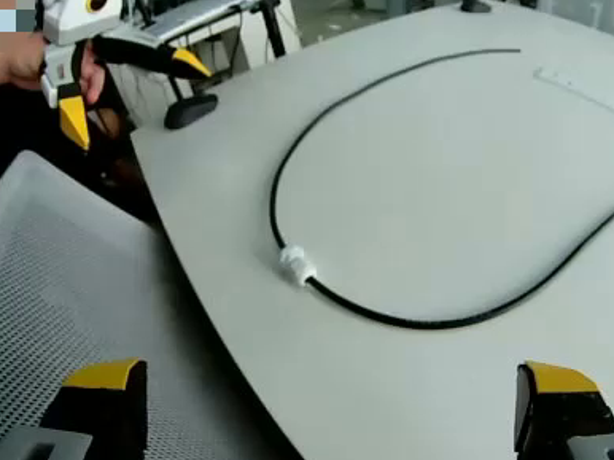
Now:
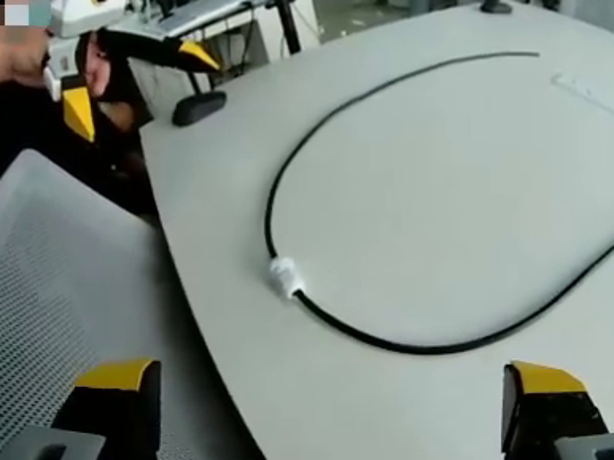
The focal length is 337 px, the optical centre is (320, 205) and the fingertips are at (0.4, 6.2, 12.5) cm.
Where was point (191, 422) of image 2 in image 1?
[207, 412]
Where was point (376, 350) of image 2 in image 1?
[389, 328]
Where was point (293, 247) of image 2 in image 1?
[300, 237]
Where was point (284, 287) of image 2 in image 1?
[296, 275]
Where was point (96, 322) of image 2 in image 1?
[104, 320]
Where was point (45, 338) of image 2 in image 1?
[54, 336]
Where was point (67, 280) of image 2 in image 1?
[72, 280]
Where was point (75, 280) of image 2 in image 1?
[80, 280]
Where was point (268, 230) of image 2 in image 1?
[273, 222]
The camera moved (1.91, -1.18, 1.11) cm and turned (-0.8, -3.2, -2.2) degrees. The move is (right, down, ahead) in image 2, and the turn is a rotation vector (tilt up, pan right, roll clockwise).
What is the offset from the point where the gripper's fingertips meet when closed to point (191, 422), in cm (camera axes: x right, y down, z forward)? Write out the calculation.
Match in image 1: (207, 412)
Lens distortion: too large to triangulate
Depth: about 19.1 cm
Right of the camera: about -9.1 cm
Down from the camera: about 15.5 cm
From the fingertips = (right, down, depth) - fingertips = (-9.1, 15.5, 19.1) - (0.4, 6.2, 12.5) = (-9.5, 9.3, 6.6) cm
Between the fingers? no
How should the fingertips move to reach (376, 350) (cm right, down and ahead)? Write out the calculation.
Match in image 1: (389, 328)
Lens distortion: small
Without the rotation = (389, 328) rotated by (0.8, 3.2, 2.2) degrees = (404, 327)
Parallax in x = 404 - 376 = 28 px
Pixels from centre = 404 - 320 = 84 px
Depth = (focal length * move right - pixels from centre * move ahead) / parallax = (337 * 1.91 - 84 * 1.11) / 28 = (643.67 - 93.24) / 28 = 550.43 / 28 = 19.7 cm
Right of the camera: about 3.5 cm
Down from the camera: about 9.2 cm
From the fingertips = (right, down, depth) - fingertips = (3.5, 9.2, 19.7) - (0.4, 6.2, 12.5) = (3.1, 3.0, 7.2) cm
Between the fingers? no
